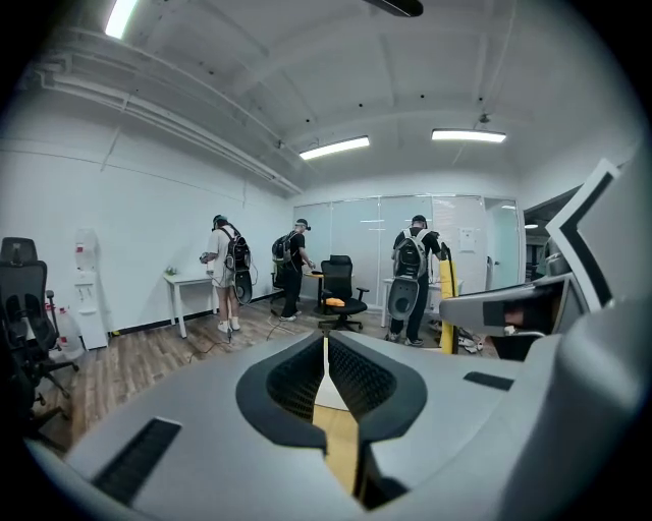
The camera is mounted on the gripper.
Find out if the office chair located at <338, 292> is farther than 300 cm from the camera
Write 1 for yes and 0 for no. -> 0
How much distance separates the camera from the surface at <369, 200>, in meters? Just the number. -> 2.996
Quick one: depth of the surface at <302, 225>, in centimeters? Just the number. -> 246.1
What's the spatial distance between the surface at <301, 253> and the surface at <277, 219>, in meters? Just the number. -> 1.734
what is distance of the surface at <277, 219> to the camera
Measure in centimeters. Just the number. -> 350.6
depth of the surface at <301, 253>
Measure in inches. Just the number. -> 87.7
